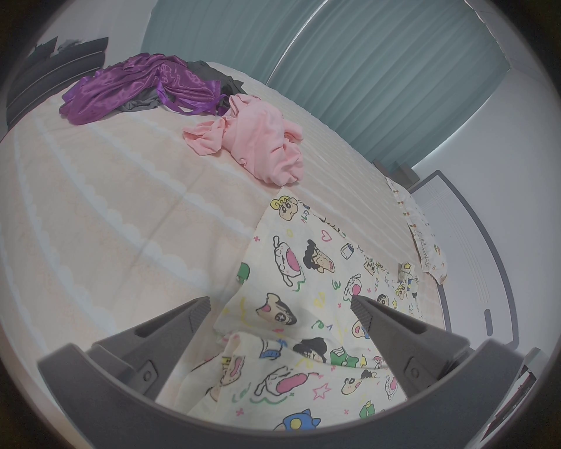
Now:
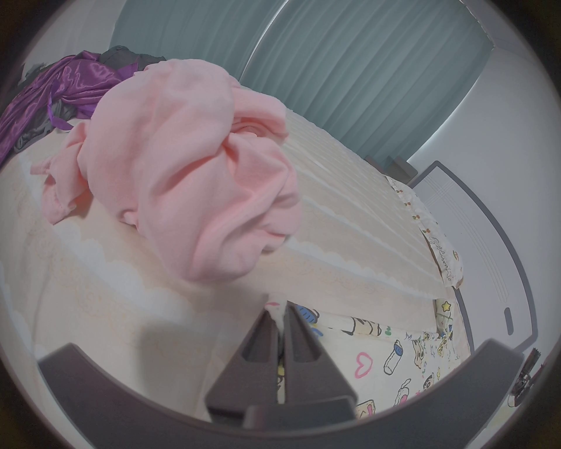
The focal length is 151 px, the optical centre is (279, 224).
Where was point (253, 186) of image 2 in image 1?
[289, 157]
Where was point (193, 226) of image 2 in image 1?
[275, 162]
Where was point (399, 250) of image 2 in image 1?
[370, 219]
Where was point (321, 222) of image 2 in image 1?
[314, 184]
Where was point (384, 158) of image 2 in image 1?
[391, 163]
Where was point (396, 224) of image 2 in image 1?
[377, 208]
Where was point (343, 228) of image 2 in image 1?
[327, 191]
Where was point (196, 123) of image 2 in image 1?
[277, 137]
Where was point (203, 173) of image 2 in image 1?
[279, 150]
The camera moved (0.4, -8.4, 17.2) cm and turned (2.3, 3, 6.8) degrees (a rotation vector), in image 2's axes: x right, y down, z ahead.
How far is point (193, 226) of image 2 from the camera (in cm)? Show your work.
Same point in image 1: (275, 162)
Lens distortion: too large to triangulate
Depth ≈ 5.1 cm
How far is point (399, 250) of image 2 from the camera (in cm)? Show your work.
Same point in image 1: (370, 219)
Lens distortion: too large to triangulate
Depth ≈ 26.1 cm
